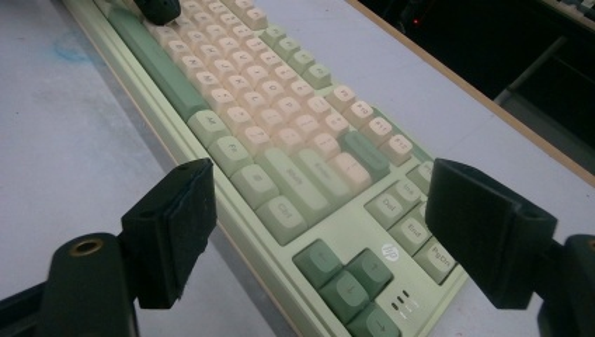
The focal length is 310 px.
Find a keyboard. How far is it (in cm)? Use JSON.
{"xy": [323, 172], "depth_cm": 17.9}
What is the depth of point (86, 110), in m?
0.189
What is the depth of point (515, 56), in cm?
138.5
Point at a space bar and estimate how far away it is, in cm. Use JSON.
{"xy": [187, 101], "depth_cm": 18.2}
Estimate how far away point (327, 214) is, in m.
0.166
